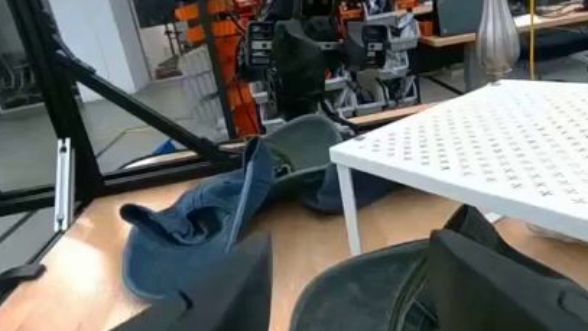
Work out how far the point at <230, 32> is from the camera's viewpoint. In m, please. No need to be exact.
2.76 metres
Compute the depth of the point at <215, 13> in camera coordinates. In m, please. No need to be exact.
2.80 metres
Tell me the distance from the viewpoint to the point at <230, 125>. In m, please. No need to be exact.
2.93 metres
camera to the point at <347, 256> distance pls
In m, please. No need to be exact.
0.48 metres
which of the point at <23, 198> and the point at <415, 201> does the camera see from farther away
The point at <23, 198>
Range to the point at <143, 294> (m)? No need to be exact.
0.46 metres
